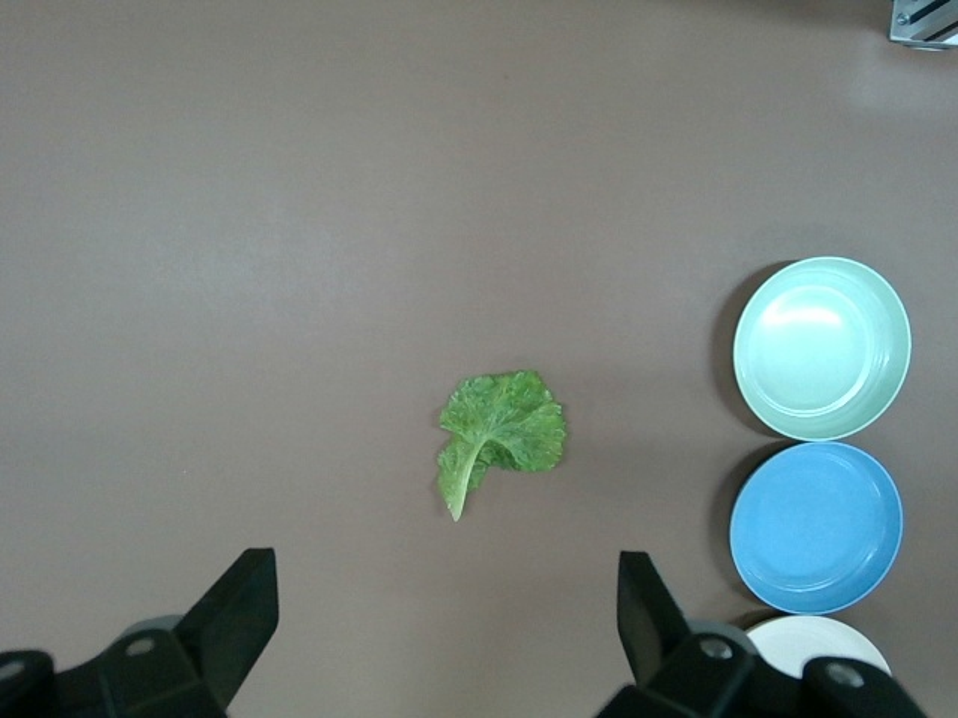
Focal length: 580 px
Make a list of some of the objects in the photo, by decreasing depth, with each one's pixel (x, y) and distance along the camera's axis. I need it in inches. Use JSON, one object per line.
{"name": "white plate", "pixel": [786, 643], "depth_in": 25.9}
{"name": "blue plate", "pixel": [816, 527], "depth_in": 25.8}
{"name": "light green plate", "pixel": [824, 346], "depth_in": 24.8}
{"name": "green lettuce leaf", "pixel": [512, 422], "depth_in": 24.0}

